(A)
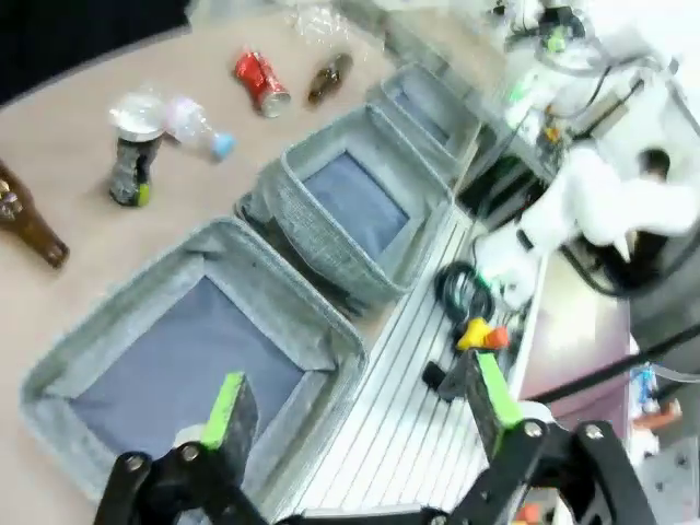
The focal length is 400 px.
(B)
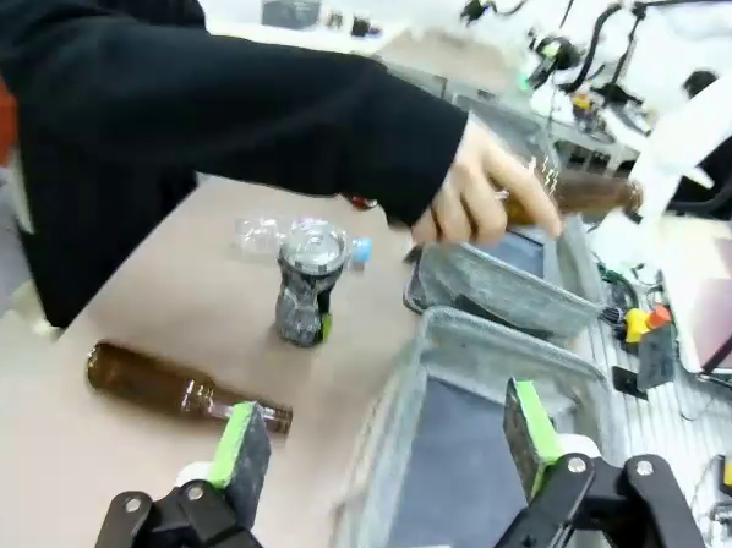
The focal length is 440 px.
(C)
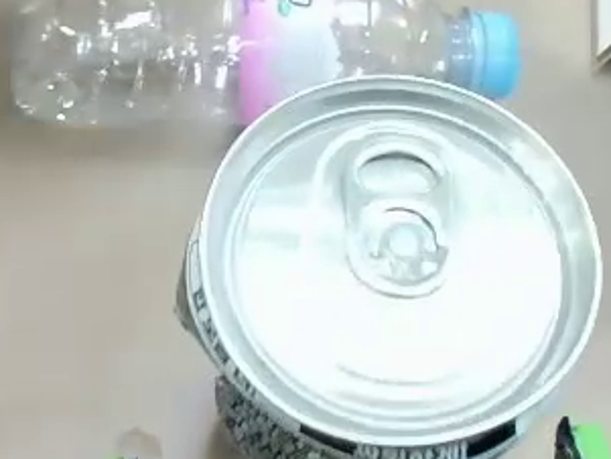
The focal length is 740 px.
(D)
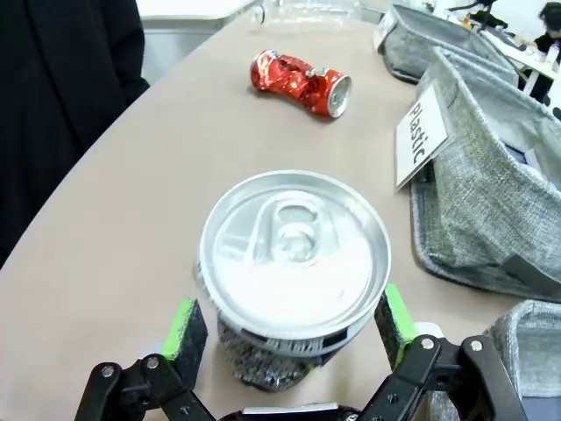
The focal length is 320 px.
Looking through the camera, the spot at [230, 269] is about 8.4 cm away.
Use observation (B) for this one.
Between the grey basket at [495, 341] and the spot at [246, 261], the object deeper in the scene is the spot at [246, 261].
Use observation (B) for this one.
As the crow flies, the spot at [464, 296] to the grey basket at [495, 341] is 6.8 cm.
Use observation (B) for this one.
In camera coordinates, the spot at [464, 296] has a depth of 48.8 cm.
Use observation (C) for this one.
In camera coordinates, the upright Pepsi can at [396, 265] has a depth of 9.5 cm.
